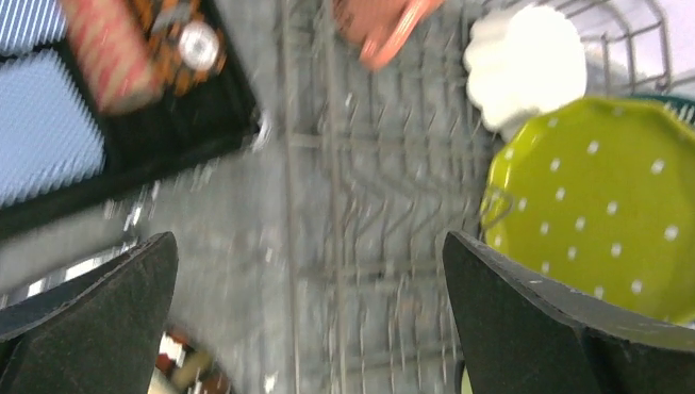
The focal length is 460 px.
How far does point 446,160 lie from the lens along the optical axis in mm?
446

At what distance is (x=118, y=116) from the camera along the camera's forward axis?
0.275 m

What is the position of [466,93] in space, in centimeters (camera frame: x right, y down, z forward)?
(11.9, -10.5, 47.0)

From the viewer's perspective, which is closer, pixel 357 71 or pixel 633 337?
pixel 633 337

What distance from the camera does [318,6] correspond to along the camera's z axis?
0.386 metres

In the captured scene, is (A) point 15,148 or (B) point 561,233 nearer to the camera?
(A) point 15,148

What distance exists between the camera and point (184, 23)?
28.7 cm

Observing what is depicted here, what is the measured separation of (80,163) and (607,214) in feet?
1.256

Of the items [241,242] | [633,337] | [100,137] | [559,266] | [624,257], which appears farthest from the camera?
[559,266]

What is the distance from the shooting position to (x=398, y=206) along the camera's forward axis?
410 millimetres

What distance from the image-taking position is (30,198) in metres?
0.238

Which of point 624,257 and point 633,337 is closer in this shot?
point 633,337

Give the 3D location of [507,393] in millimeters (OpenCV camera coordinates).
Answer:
(35, 44, 105)

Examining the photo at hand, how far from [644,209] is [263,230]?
0.285 m

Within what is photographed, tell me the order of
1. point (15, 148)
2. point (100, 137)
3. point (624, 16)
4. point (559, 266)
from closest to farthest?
point (15, 148), point (100, 137), point (559, 266), point (624, 16)

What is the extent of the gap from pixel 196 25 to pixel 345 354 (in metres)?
0.267

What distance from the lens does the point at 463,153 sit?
0.459m

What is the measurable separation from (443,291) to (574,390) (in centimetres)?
35.6

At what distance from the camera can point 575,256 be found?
1.304 ft

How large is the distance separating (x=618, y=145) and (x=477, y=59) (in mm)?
147

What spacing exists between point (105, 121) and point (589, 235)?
373 mm

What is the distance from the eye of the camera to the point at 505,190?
1.469ft

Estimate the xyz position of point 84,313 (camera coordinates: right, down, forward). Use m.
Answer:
(-0.051, 0.023, 0.086)
